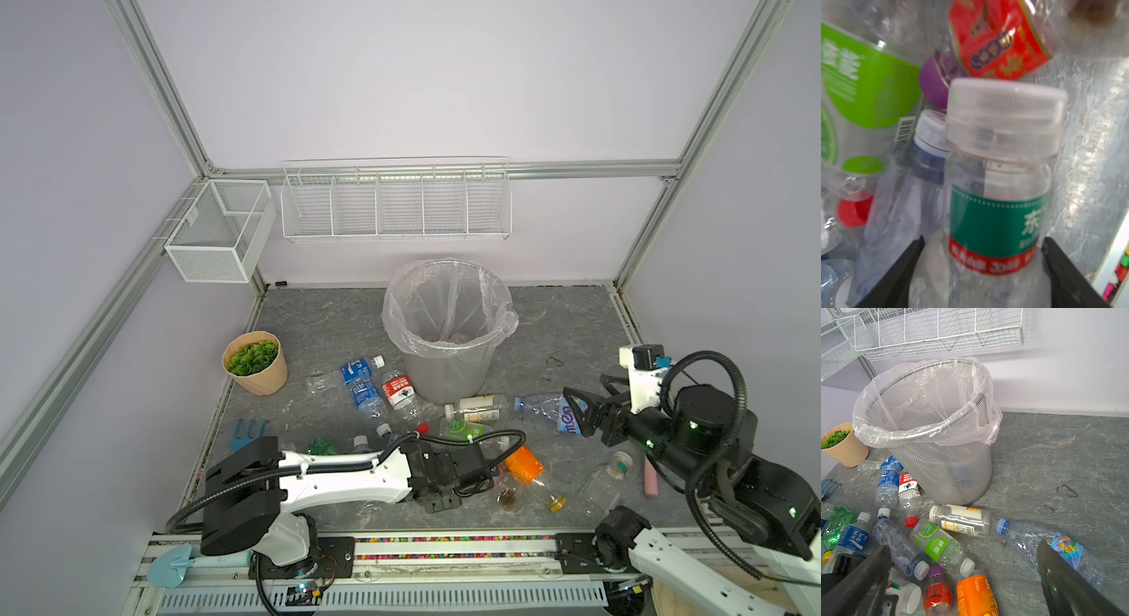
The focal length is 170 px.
Which is the shorter reach from the fingertips, the bin @ (949, 468) or the crushed blue-capped bottle @ (1021, 537)?
[A] the crushed blue-capped bottle [B] the bin
[B]
